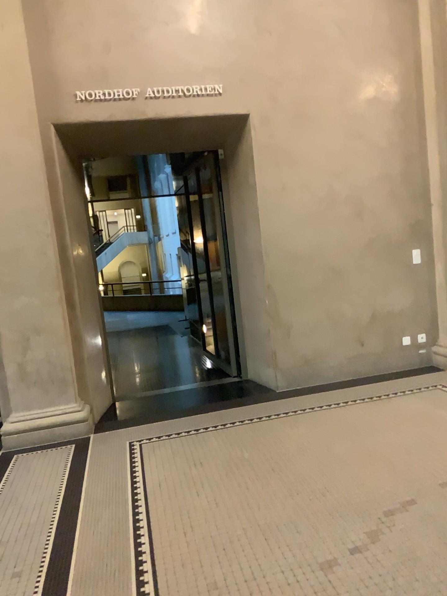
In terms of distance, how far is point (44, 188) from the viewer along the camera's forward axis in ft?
13.9

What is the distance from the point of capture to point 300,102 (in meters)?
4.84

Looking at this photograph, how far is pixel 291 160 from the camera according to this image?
15.7 ft

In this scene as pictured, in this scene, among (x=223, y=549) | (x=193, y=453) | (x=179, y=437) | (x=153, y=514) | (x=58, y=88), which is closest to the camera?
(x=223, y=549)

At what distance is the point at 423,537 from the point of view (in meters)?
2.40

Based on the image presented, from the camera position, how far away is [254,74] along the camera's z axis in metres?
4.70

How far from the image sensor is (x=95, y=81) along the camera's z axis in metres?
4.34

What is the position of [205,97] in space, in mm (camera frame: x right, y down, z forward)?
(-162, -1788, 4547)

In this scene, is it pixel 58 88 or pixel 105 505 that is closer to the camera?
pixel 105 505

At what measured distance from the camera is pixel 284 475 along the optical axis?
3156mm

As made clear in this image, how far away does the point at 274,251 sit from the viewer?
15.8 feet

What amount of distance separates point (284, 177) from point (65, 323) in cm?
246

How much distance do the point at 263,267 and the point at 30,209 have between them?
7.13ft

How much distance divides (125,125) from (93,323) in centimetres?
191

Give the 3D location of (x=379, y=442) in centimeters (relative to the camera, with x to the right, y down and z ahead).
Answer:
(111, 106, 347)

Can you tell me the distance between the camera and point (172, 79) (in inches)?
177

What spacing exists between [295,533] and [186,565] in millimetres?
579

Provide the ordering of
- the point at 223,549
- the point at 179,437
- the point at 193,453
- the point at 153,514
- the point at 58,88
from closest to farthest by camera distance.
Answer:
the point at 223,549 < the point at 153,514 < the point at 193,453 < the point at 179,437 < the point at 58,88

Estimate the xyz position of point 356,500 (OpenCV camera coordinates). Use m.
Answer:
(0.75, 1.18, 2.78)

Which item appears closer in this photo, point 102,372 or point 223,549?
point 223,549

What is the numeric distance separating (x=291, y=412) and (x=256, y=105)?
2.86 meters

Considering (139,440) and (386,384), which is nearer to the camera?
(139,440)

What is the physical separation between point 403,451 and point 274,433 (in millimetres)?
964
